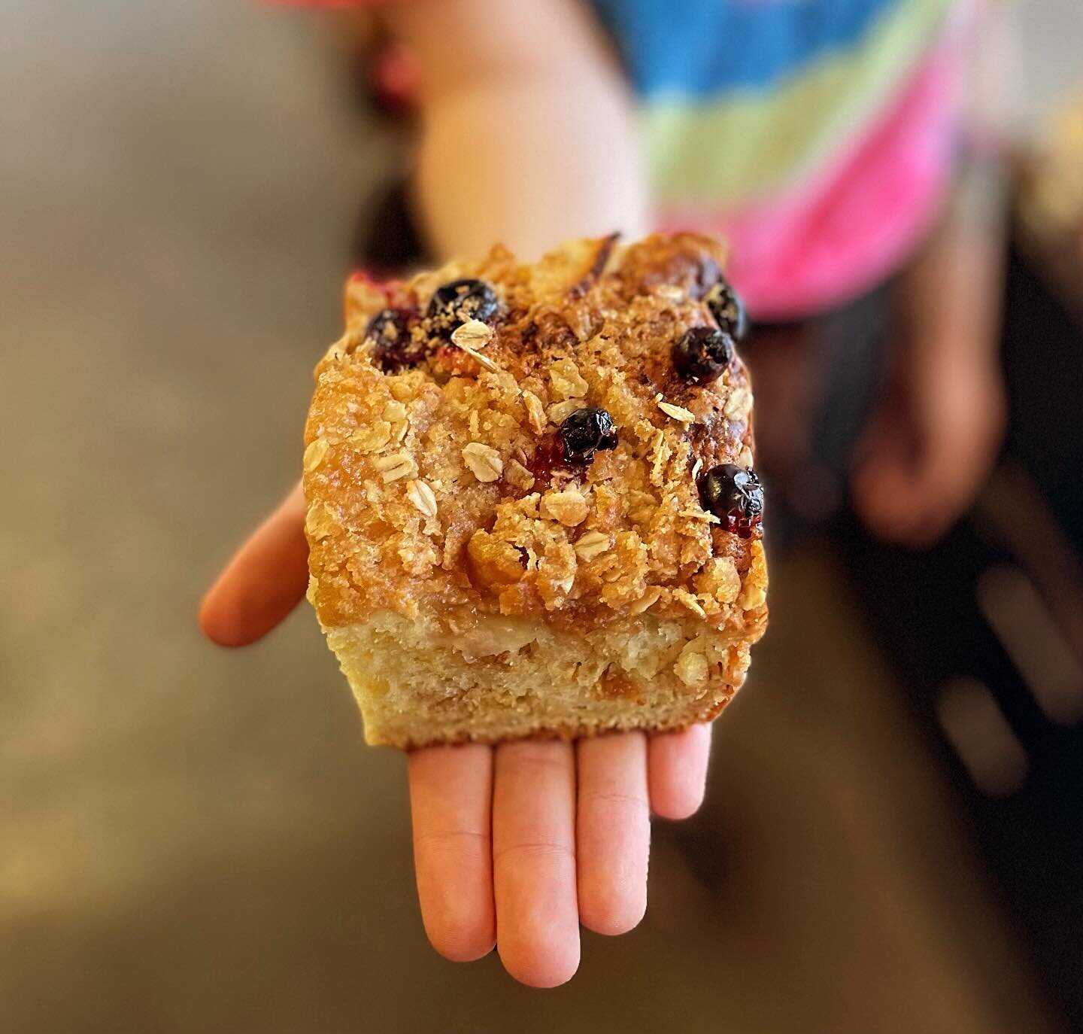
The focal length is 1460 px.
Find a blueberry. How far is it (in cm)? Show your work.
Pixel: (462, 303)
Edge pixels: (428, 312), (496, 296)
Size in the image = √((496 − 428)² + (312 − 296)²) = 70 px
Real size ≈ 1.2 cm
Depth = focal length × real size / size in the image = 1460 × 1.2 / 70 = 25.0 cm
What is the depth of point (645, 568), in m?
0.235
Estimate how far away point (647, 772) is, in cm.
26.9
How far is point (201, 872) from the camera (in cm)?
35.7
